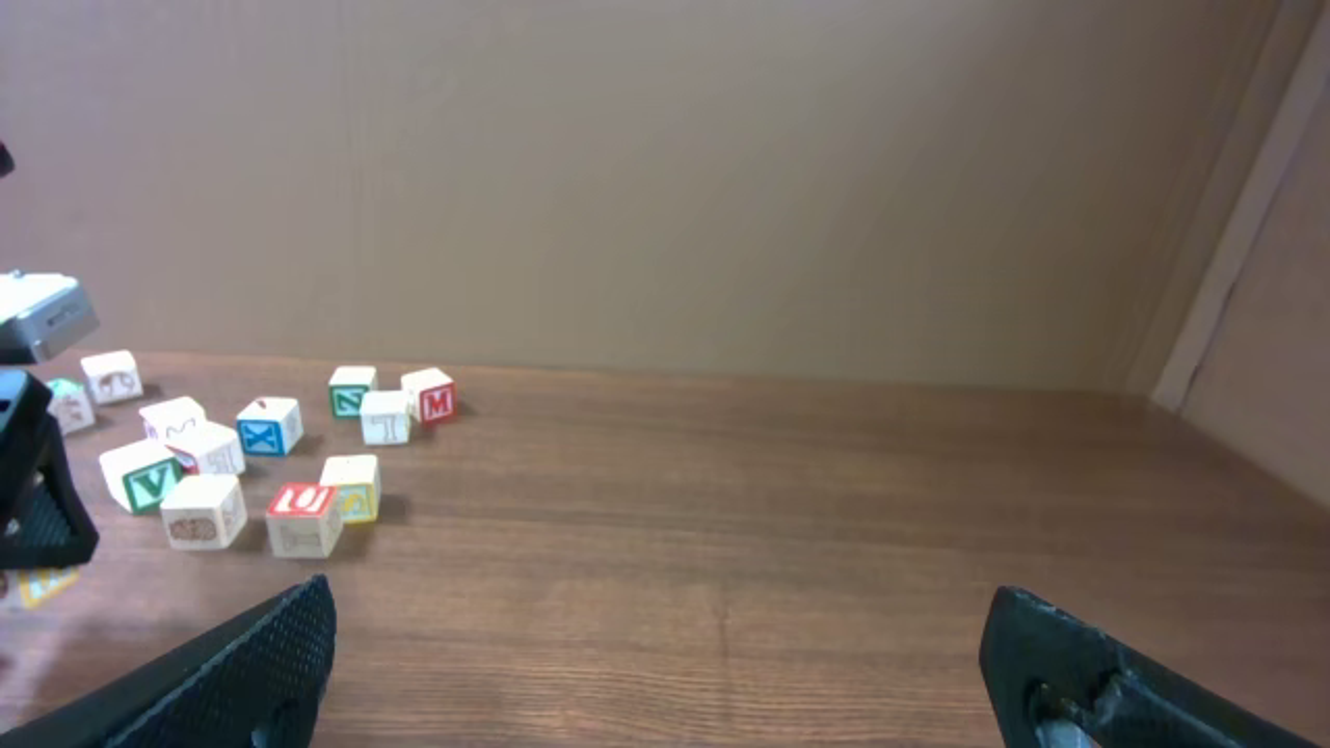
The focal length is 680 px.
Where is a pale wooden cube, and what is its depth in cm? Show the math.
Position in the image: (204, 516)
Edges: (203, 476), (203, 549)
Apparent size = 549 − 476 = 73 px
True size ≈ 4.1 cm
Depth = focal length × true size / apparent size = 680 × 4.1 / 73 = 38.2 cm
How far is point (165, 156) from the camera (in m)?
0.548
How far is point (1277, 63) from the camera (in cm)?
56.5
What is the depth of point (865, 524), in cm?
45.0
